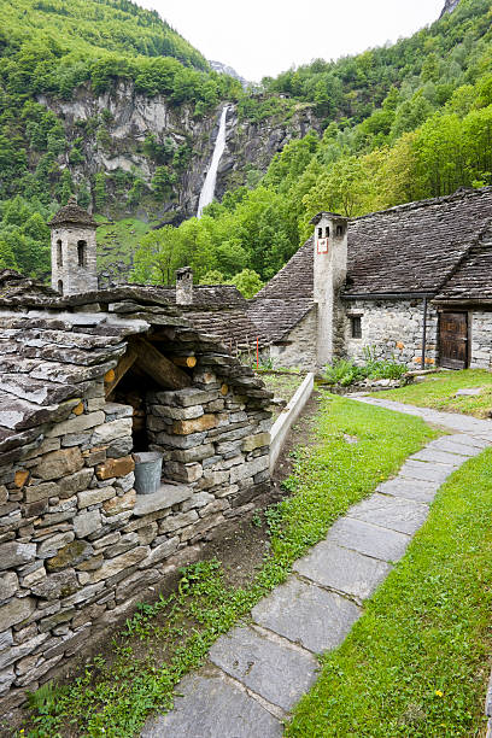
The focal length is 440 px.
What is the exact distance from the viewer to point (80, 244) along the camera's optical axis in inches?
1091

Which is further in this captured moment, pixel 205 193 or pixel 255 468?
pixel 205 193

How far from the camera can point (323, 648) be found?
329 centimetres

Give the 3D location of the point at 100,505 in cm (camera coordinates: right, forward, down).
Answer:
(-113, 340, 107)

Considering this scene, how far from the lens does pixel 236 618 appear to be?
11.9 ft

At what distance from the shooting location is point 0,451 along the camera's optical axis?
102 inches

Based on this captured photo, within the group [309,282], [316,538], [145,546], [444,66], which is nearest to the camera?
[145,546]

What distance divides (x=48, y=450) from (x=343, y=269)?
16.1m

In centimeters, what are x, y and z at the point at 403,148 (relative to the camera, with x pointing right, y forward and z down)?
(986, 2733, -1379)

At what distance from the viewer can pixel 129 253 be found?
63.1 metres

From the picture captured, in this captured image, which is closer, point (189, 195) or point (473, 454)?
point (473, 454)

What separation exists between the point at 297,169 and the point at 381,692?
52988 mm

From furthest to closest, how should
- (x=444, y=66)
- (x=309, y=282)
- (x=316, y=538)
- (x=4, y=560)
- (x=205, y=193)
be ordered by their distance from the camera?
(x=205, y=193)
(x=444, y=66)
(x=309, y=282)
(x=316, y=538)
(x=4, y=560)

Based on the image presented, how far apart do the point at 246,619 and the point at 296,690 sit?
0.76 meters

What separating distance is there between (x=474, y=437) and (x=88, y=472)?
704 centimetres

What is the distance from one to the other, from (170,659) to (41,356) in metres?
2.50

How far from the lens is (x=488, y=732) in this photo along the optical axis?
2299 millimetres

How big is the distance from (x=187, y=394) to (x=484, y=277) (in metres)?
12.8

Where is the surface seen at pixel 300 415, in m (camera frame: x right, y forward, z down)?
(1.10, 8.73, 0.93)

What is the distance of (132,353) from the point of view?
12.7ft

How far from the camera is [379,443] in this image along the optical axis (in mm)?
7305

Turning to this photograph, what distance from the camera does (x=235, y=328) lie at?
613 inches

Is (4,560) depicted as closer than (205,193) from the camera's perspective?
Yes
